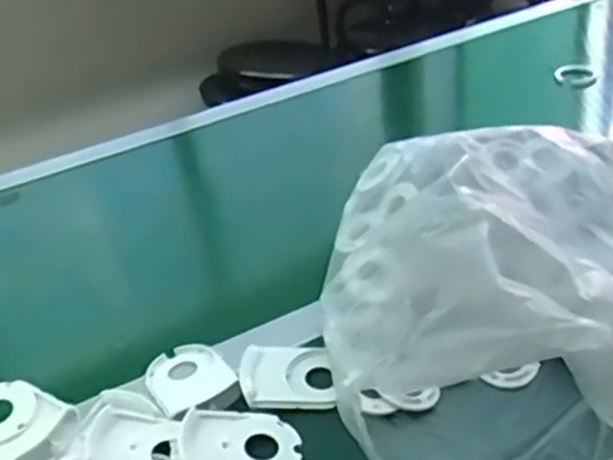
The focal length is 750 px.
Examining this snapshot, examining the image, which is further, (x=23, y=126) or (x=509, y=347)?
(x=23, y=126)

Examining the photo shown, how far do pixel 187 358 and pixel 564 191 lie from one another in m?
0.322

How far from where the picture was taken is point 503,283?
46.4cm

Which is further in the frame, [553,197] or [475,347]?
[553,197]

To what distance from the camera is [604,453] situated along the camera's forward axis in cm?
46.9

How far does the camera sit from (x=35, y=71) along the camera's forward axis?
7.330 feet

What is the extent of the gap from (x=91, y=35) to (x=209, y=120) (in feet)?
1.560

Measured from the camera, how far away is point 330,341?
1.734 feet

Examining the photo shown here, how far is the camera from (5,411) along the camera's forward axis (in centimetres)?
54.4

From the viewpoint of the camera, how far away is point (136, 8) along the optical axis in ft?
7.259

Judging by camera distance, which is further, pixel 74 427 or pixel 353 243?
pixel 353 243

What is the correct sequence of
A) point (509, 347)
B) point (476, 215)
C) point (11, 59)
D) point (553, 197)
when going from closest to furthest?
1. point (509, 347)
2. point (476, 215)
3. point (553, 197)
4. point (11, 59)

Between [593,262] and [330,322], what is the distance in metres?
0.188

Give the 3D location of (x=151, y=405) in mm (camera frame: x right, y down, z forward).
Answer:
(-112, 127, 542)

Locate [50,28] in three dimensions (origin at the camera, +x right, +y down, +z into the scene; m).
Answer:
(-0.748, -0.590, 2.189)

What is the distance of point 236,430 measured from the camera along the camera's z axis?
0.511 metres

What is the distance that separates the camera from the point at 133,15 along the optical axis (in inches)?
87.53

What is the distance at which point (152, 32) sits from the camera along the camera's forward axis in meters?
2.254

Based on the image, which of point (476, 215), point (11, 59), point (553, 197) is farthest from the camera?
point (11, 59)

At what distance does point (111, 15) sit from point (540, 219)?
6.374 feet

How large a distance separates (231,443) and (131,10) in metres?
1.944

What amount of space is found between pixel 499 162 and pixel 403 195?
82 mm

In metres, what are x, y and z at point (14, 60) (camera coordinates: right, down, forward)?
(-0.859, -0.497, 2.202)
